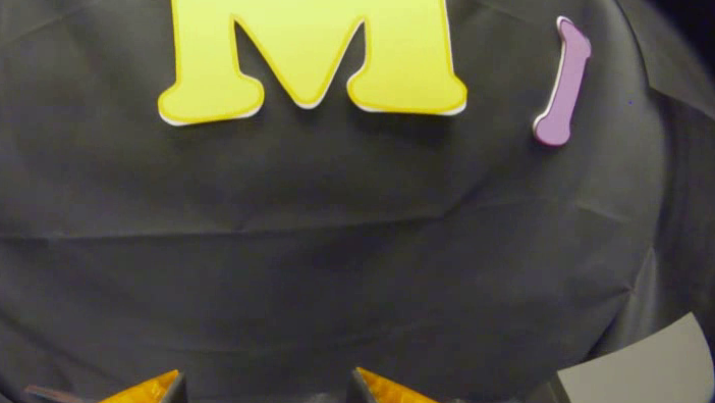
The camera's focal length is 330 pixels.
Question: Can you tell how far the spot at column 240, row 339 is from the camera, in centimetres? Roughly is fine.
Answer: 49 cm.

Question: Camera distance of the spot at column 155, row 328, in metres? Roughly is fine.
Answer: 0.45 m.

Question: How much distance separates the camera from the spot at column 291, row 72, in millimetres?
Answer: 338 mm.

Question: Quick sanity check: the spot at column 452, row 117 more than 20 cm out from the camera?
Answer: Yes.

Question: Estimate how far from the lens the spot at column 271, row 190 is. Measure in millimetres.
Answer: 408 mm.

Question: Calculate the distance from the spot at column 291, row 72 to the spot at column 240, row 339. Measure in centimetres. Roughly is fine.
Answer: 48 cm.

